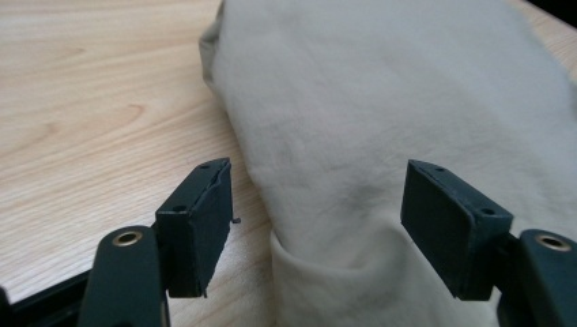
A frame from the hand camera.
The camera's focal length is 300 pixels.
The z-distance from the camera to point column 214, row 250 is 0.08 m.
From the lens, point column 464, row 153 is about 0.12 m away.
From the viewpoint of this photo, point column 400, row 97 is 0.13 m away.
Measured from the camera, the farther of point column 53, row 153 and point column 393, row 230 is point column 53, row 153.
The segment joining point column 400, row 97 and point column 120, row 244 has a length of 0.12 m.
